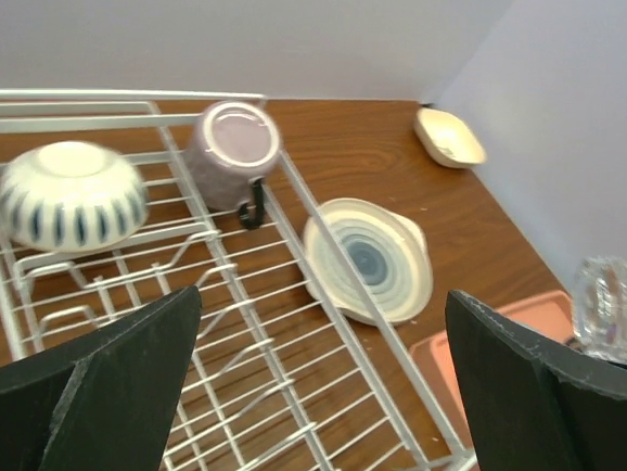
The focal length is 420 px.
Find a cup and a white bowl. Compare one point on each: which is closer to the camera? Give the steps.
Cup: at (234, 145), depth ≈ 39.9 cm
White bowl: at (71, 196), depth ≈ 32.1 cm
Comparison: 32.1 < 39.9
Closer to the camera: white bowl
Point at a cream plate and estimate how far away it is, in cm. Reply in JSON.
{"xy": [384, 243], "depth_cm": 59.6}
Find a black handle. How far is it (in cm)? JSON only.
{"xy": [252, 224], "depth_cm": 43.8}
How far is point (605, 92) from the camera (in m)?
0.718
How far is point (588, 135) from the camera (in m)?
0.750
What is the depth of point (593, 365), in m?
0.083
